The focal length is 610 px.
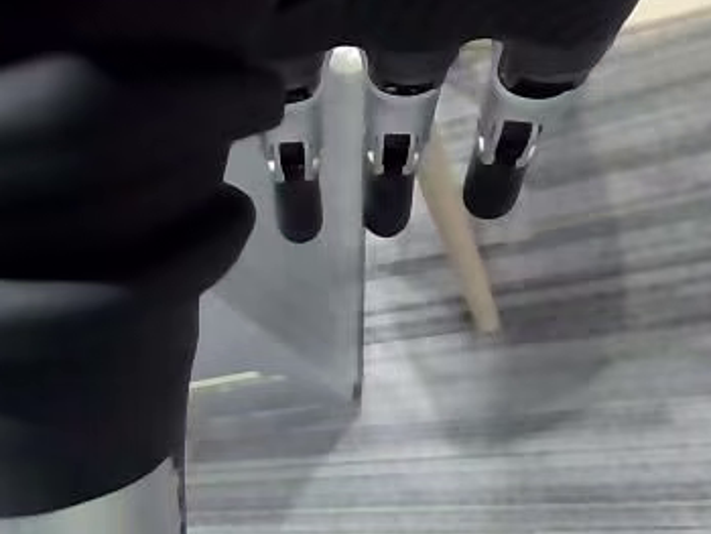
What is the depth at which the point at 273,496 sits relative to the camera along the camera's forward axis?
701 mm

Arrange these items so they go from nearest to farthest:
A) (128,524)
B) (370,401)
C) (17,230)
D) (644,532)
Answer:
(17,230), (128,524), (644,532), (370,401)

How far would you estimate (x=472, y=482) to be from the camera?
0.62 meters

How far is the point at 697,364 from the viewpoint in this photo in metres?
0.59

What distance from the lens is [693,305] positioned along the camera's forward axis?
2.032 ft

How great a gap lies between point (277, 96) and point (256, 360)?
52.9cm

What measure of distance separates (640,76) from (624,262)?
0.768ft

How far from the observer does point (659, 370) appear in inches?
23.80

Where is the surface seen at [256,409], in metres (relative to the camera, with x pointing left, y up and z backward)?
(0.124, -0.178, -0.751)

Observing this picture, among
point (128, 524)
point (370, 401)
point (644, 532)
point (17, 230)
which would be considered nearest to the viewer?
point (17, 230)

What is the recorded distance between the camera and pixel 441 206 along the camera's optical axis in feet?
1.65

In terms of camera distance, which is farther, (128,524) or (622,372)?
(622,372)

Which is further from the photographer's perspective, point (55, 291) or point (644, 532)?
point (644, 532)

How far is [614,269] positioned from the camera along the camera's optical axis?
66.5 centimetres

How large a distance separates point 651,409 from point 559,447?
0.09 meters

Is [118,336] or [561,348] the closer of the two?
[118,336]

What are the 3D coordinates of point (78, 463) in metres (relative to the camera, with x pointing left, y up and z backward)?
(0.029, -0.021, -0.061)

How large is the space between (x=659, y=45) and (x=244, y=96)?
0.82m

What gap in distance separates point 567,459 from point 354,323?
275 millimetres

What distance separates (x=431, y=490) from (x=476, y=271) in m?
0.24

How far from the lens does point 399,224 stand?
17.7 centimetres

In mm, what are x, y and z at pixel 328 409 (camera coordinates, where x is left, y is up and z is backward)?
(33, -170, -722)

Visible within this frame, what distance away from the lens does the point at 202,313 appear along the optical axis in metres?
0.49
